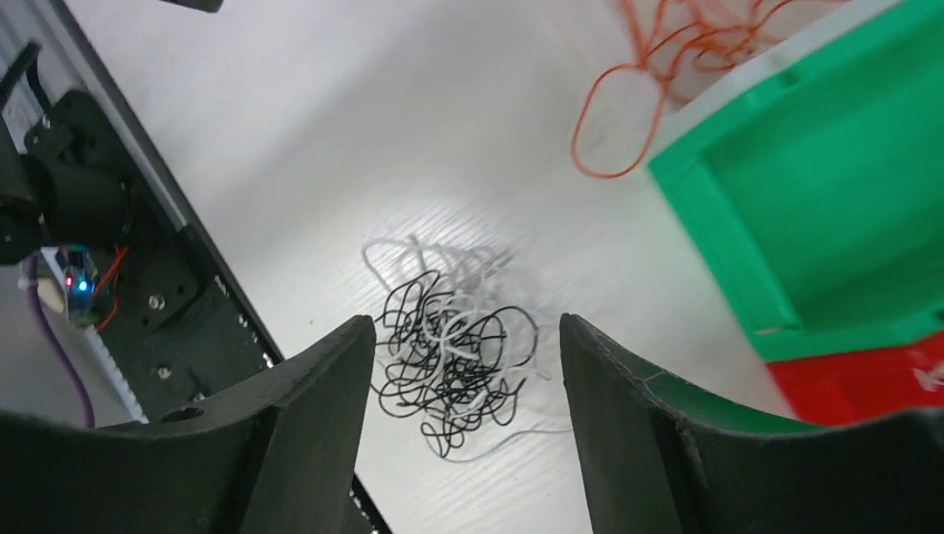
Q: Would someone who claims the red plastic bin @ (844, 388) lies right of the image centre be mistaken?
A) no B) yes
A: A)
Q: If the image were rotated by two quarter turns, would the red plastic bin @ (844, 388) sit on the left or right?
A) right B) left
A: B)
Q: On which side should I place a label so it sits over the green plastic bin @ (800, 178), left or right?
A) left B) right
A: B)
